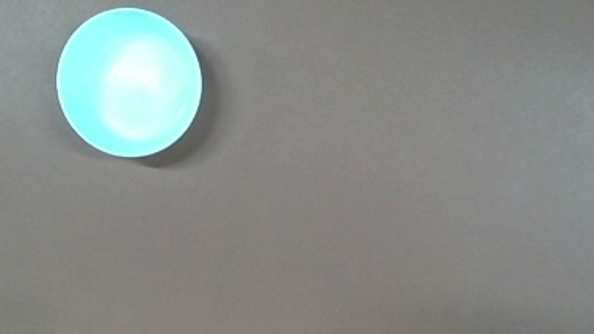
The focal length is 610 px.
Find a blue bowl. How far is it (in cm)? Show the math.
Pixel: (129, 68)
Endpoints: (129, 8), (129, 156)
Size in the image = 156 - 8 = 148 px
Actual size ≈ 12.1 cm
Depth = focal length · actual size / size in the image = 610 · 12.1 / 148 = 49.9 cm
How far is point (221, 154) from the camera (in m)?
0.55
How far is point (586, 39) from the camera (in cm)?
52.2
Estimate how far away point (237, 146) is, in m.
0.55
